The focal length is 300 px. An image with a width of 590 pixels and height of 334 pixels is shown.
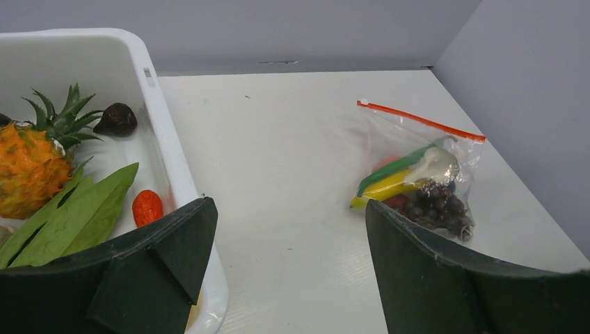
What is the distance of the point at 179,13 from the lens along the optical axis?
1.775 ft

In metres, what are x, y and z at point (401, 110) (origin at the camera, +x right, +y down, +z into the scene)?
(0.248, -0.146, 0.728)

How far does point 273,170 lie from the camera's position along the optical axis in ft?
1.729

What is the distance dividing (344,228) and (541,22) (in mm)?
640

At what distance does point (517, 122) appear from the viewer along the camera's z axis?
723 millimetres

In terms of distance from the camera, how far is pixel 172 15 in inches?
21.18

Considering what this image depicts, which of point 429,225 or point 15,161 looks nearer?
point 15,161

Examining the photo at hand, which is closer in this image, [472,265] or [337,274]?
[472,265]

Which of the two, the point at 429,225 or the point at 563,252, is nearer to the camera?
the point at 429,225

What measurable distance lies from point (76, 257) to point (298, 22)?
2.179 feet

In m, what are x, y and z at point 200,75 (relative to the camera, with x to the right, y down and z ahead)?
(-0.202, -0.195, 0.616)

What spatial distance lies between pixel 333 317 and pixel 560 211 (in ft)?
1.967

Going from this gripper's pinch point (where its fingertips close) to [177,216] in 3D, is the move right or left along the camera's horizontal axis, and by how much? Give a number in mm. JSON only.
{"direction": "left", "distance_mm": 41}

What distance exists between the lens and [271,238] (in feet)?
1.497

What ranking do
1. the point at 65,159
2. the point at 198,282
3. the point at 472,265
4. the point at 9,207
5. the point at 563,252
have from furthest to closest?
the point at 563,252
the point at 65,159
the point at 9,207
the point at 198,282
the point at 472,265

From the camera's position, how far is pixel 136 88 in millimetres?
448

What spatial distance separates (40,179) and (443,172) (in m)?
0.545

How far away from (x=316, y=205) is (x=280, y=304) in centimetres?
17.0

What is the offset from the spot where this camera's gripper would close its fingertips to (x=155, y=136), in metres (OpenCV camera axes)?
(-0.156, -0.054, 0.187)

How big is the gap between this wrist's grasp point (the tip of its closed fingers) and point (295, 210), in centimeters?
34.8

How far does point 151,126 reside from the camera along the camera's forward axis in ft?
1.154

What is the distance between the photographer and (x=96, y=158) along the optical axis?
44.5cm

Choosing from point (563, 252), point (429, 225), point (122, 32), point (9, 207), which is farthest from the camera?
point (563, 252)

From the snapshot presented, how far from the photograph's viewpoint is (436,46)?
0.853 meters

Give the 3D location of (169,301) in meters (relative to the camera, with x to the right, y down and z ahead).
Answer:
(-0.042, 0.043, 0.098)

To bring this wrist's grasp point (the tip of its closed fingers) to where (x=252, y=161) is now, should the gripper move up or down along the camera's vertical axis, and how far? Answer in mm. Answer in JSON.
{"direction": "up", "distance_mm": 33}

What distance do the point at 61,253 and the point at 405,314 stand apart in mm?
381
